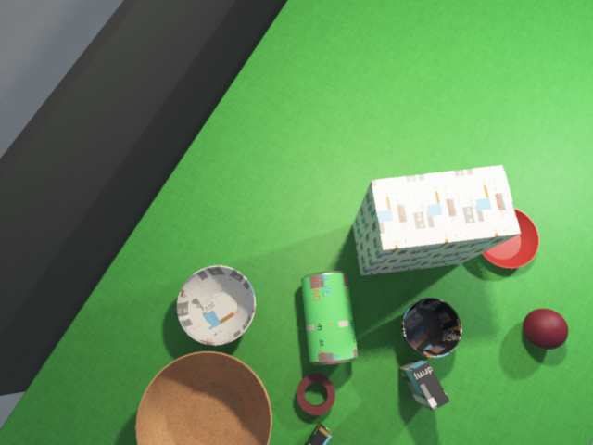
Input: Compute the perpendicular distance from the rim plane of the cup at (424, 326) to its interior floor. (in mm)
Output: roughly 50 millimetres
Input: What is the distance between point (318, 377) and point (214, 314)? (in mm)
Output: roughly 175 millimetres
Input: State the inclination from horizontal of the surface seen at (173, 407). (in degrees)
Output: roughly 45°
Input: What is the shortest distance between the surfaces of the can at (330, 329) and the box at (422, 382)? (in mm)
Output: roughly 63 millimetres
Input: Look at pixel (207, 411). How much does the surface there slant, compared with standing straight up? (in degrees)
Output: roughly 90°
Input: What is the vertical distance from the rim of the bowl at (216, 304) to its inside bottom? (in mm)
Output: roughly 50 millimetres
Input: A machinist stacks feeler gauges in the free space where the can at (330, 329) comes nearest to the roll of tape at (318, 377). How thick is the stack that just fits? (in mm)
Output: roughly 13 millimetres
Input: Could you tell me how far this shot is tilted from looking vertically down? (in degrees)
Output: roughly 15°
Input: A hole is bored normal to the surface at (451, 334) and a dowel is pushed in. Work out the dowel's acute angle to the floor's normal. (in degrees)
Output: roughly 80°
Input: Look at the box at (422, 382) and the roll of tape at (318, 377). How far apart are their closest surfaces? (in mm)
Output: roughly 96 millimetres
